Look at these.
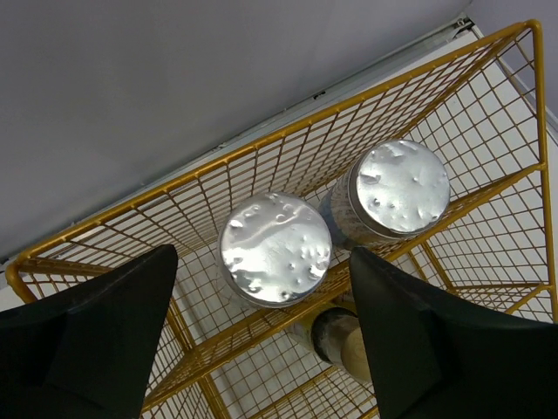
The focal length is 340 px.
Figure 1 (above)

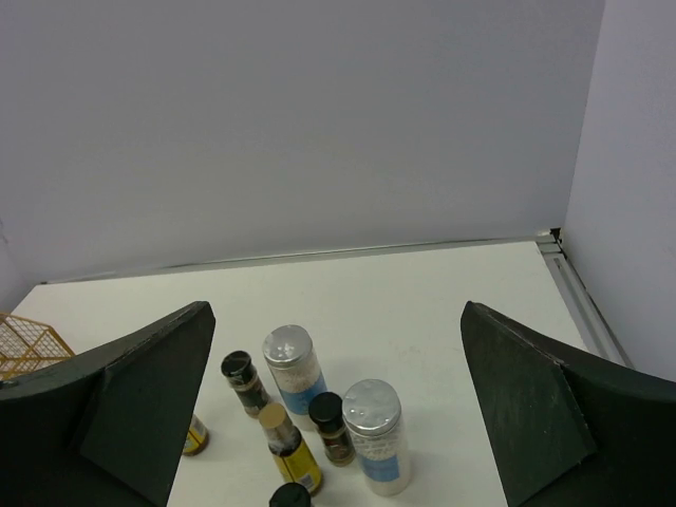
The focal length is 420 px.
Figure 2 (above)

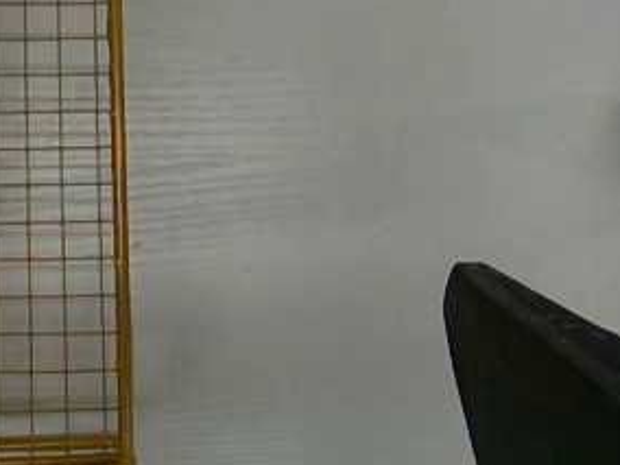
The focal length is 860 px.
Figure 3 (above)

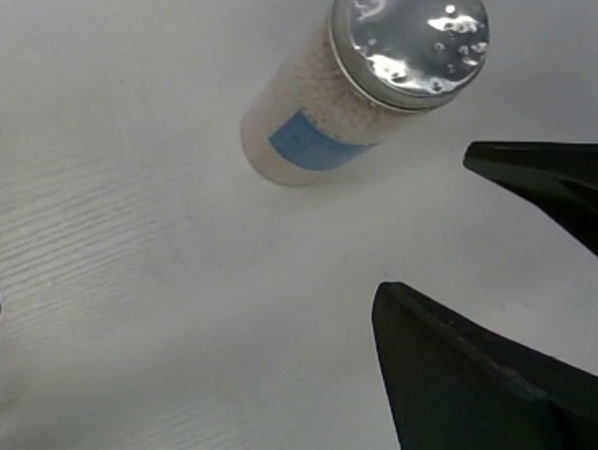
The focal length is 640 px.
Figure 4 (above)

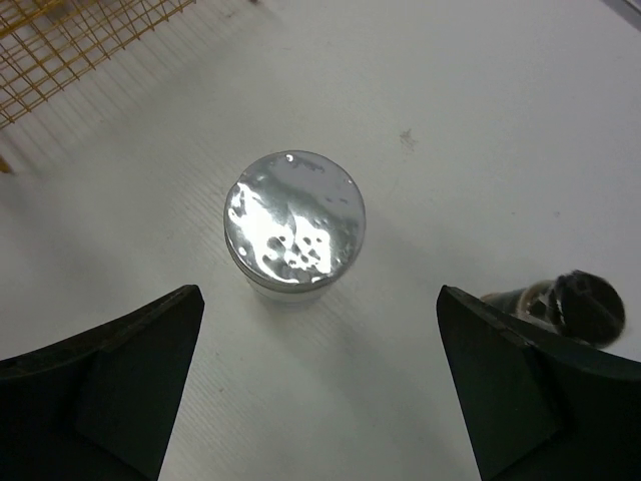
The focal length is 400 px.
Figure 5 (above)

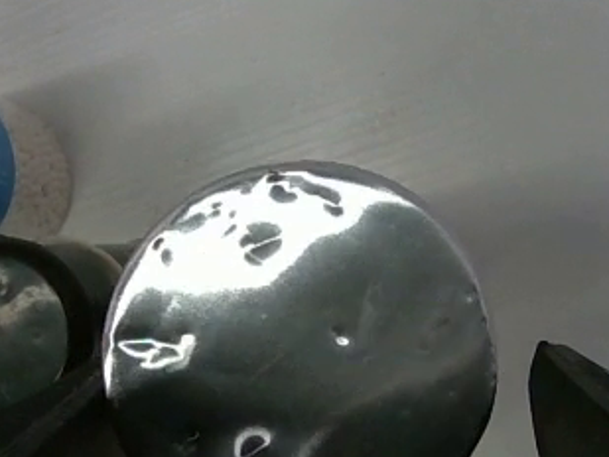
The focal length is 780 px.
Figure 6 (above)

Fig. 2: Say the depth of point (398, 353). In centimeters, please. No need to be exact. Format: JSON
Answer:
{"answer_cm": 63}
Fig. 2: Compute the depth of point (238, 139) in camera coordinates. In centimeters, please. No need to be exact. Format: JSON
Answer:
{"answer_cm": 74}
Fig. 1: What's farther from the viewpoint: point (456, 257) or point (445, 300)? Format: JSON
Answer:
{"answer": "point (456, 257)"}
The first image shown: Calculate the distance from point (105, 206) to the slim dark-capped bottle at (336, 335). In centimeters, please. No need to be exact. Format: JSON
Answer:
{"answer_cm": 33}
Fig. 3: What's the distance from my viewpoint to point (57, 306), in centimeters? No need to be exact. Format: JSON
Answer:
{"answer_cm": 33}
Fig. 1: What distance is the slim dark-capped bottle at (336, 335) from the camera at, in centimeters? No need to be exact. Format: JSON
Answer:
{"answer_cm": 19}
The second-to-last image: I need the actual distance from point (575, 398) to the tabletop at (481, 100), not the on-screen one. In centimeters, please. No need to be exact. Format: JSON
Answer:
{"answer_cm": 34}
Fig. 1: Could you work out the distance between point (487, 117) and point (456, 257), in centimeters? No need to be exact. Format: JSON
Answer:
{"answer_cm": 17}
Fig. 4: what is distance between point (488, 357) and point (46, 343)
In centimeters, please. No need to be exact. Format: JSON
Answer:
{"answer_cm": 26}
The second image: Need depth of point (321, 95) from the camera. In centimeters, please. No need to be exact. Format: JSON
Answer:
{"answer_cm": 68}
